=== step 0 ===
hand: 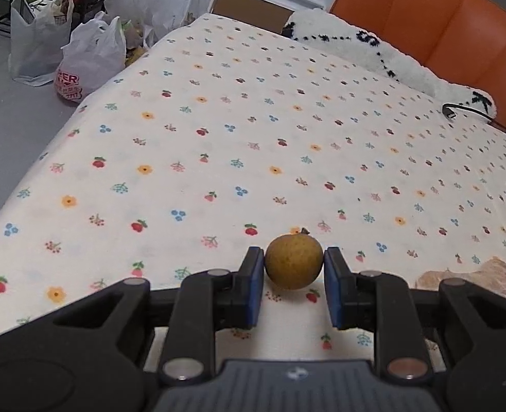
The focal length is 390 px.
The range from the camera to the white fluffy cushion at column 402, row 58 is 0.680 metres.
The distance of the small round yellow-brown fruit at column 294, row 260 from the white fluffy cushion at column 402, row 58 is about 0.678 metres.
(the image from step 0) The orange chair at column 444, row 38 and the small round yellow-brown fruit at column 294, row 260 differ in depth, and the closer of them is the small round yellow-brown fruit.
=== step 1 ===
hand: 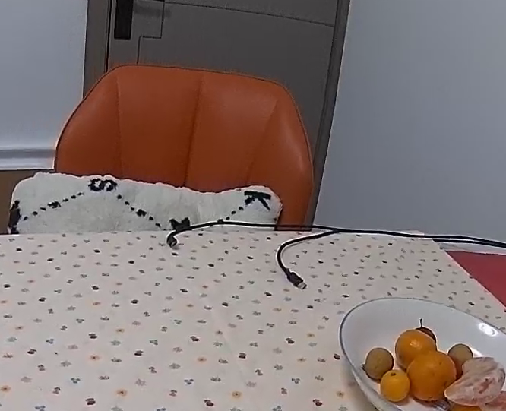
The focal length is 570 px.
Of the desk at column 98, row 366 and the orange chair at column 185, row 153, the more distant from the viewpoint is the orange chair.
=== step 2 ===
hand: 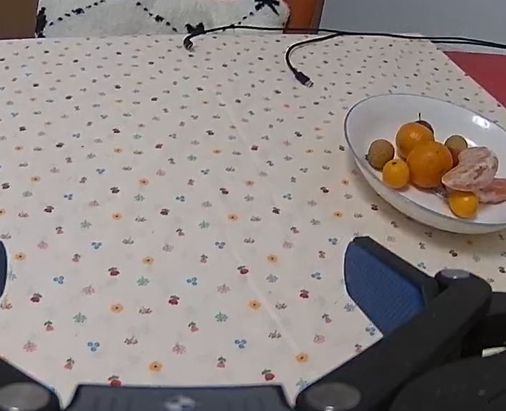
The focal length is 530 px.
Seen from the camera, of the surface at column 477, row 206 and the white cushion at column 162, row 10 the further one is the white cushion at column 162, row 10.
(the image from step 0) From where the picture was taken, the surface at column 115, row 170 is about 0.193 metres away.
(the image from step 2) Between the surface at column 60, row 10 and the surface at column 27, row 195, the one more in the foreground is the surface at column 27, row 195.
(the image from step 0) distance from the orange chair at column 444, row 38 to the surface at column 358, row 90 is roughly 0.542 metres
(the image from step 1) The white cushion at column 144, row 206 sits 0.954 metres from the camera.
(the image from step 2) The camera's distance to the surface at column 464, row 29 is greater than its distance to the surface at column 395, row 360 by 1.227 metres.
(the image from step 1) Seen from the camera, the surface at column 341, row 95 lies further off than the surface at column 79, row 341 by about 1.552 metres.
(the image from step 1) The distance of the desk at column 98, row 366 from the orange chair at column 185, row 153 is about 0.701 metres.
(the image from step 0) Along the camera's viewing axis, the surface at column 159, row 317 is 0.102 metres out.
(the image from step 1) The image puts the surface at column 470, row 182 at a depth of 1.382 metres.
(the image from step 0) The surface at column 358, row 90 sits 0.362 metres from the camera.
